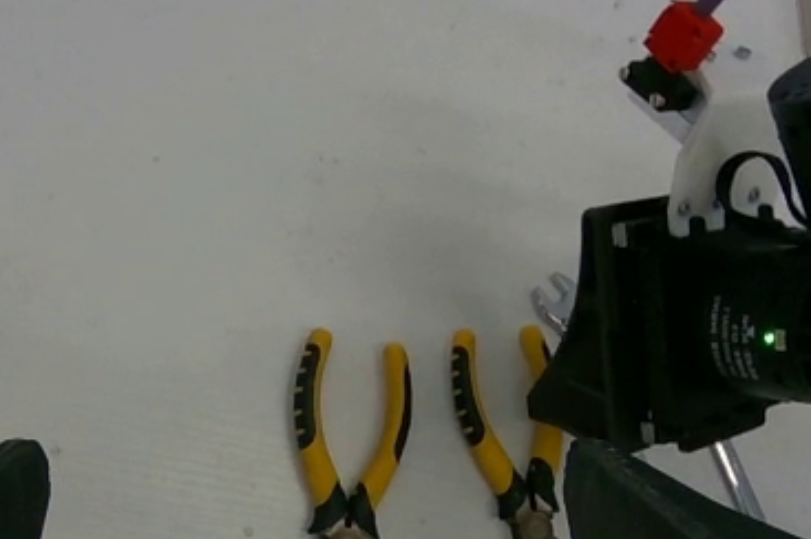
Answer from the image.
Report the depth value at the yellow-and-black-handled pliers @ (343, 518). Tell me briefly.
15.4 inches or so.

sideways offset the yellow-and-black-handled pliers @ (343, 518) vs gripper
Answer in a sentence.
It comes to 0.4 inches right.

